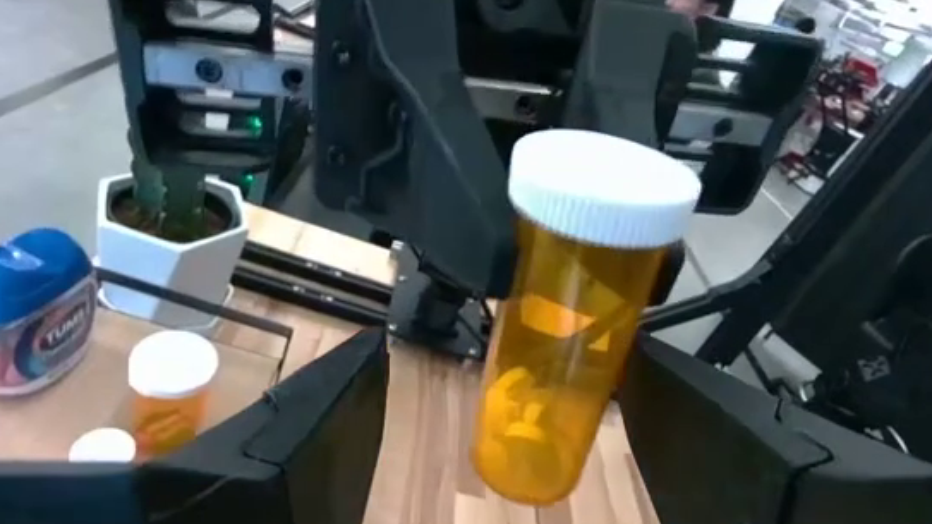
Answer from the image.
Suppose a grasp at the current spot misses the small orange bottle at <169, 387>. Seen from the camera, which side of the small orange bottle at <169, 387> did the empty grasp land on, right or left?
Right.
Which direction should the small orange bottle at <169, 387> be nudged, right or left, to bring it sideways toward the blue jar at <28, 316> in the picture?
Left.
